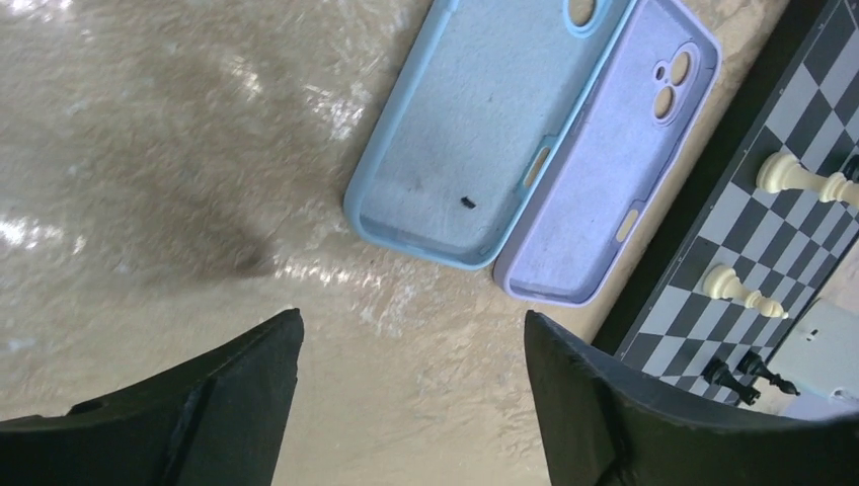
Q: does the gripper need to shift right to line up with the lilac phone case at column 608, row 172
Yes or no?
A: Yes.
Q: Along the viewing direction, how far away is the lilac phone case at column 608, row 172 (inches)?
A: 8.7 inches.
